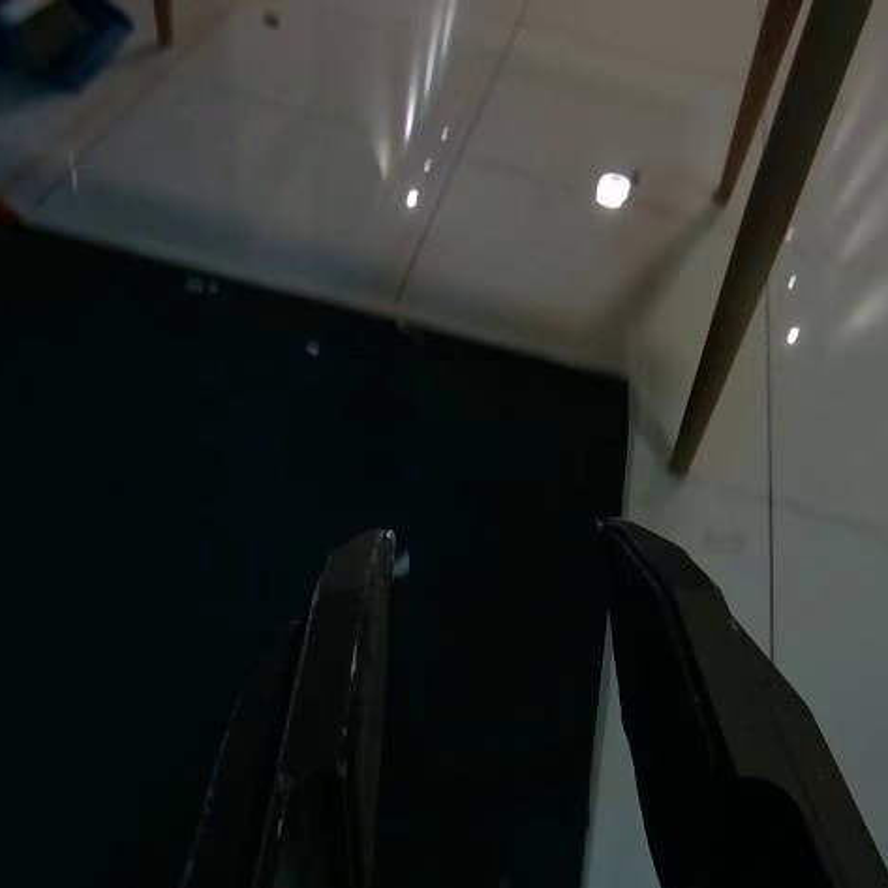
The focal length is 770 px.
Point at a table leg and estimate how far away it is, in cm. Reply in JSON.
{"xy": [768, 209], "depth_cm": 77.0}
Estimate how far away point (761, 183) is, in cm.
76.0
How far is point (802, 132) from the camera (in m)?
0.72
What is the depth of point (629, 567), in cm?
9.2
